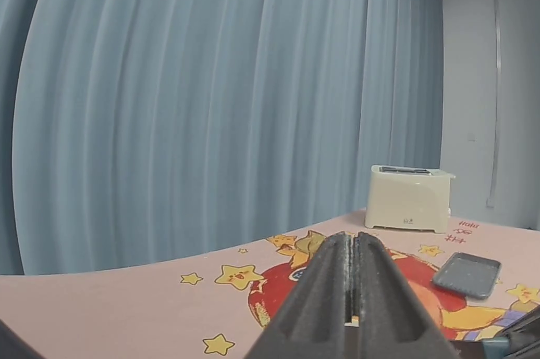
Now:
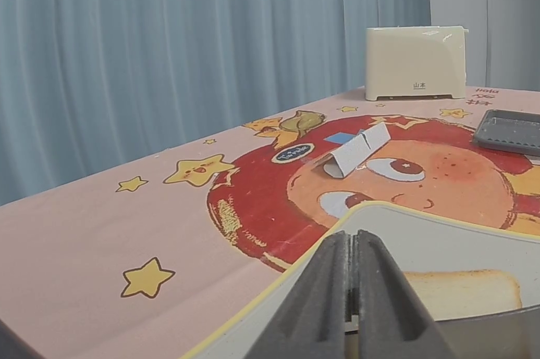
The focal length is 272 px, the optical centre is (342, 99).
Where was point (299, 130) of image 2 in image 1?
[309, 252]
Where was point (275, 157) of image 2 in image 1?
[291, 275]
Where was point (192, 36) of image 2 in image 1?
[227, 137]
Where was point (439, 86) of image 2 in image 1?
[424, 222]
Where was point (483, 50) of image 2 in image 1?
[490, 159]
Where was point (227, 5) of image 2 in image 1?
[260, 114]
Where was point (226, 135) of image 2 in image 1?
[255, 247]
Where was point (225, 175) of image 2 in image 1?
[257, 283]
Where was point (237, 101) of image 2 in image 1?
[256, 197]
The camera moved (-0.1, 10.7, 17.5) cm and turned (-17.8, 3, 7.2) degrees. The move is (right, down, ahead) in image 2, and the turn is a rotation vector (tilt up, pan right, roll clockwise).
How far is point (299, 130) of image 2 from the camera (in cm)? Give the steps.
Match in image 1: (309, 252)
Lens distortion: too large to triangulate
Depth by eye ≈ 41.9 cm
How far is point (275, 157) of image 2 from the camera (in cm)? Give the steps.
Match in image 1: (291, 275)
Lens distortion: too large to triangulate
Depth by eye ≈ 32.5 cm
